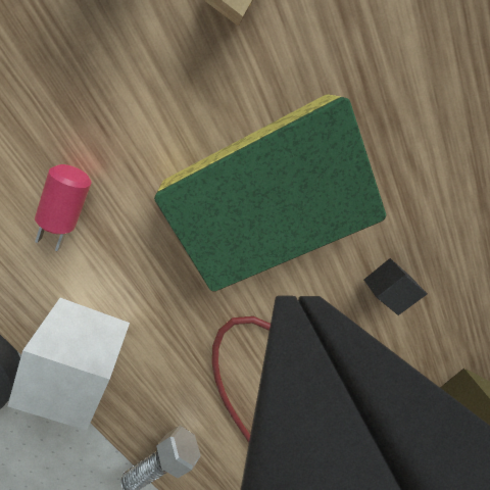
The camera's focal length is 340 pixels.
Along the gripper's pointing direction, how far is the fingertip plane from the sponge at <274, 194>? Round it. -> ~8 cm
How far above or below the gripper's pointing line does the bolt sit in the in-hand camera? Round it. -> down: 22 cm
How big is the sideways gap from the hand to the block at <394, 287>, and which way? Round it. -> right: 9 cm
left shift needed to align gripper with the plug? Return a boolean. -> true
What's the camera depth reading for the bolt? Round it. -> ~28 cm
